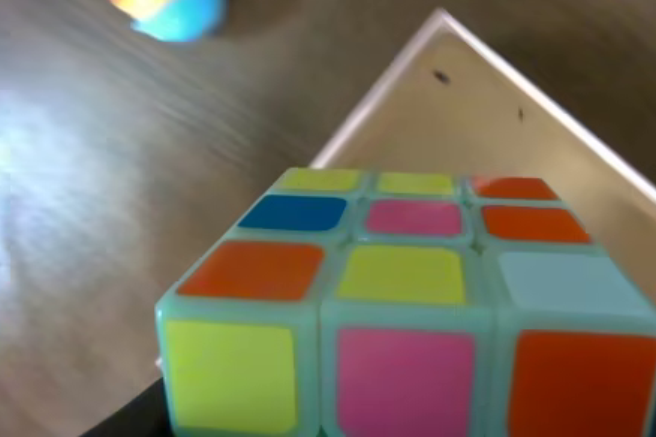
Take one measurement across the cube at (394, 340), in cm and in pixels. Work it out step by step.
Physical span ≈ 1.9 cm
Endpoints: (322, 340), (492, 340)
Span in the image = 492 - 322 = 170 px
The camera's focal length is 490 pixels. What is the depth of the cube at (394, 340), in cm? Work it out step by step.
Distance = focal length · physical span / span in the image = 490 · 1.9 / 170 = 5.5 cm
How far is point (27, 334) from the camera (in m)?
0.34
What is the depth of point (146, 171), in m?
0.31
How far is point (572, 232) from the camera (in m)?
0.08
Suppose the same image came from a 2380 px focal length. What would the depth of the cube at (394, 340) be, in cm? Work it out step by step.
Distance = focal length · physical span / span in the image = 2380 · 1.9 / 170 = 26.6 cm
